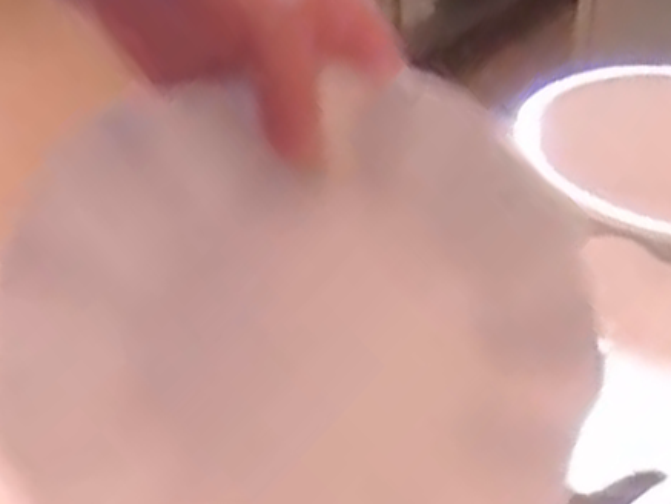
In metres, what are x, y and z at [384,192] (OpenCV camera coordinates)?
(0.019, -0.023, 0.463)

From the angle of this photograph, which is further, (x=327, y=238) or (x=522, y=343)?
(x=327, y=238)

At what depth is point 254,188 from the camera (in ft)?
1.514

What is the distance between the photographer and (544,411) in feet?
1.336

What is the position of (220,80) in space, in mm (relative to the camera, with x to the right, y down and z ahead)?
(-42, -63, 454)

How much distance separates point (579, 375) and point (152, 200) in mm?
175

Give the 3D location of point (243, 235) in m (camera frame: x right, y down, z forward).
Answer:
(-0.035, -0.006, 0.464)

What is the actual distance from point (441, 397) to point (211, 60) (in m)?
0.149

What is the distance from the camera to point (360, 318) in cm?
45.0

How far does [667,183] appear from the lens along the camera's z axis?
839 millimetres

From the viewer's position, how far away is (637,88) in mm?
872

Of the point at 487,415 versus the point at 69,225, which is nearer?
the point at 487,415

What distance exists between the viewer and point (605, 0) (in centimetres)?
138.0

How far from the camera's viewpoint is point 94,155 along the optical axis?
1.529 feet

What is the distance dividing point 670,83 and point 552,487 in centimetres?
51.6

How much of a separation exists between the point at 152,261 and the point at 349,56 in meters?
0.109

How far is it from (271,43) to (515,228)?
0.361ft

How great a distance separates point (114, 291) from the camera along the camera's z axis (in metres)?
0.465

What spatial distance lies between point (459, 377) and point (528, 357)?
27mm

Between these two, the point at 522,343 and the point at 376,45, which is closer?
the point at 522,343

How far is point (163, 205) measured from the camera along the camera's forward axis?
46.7 centimetres
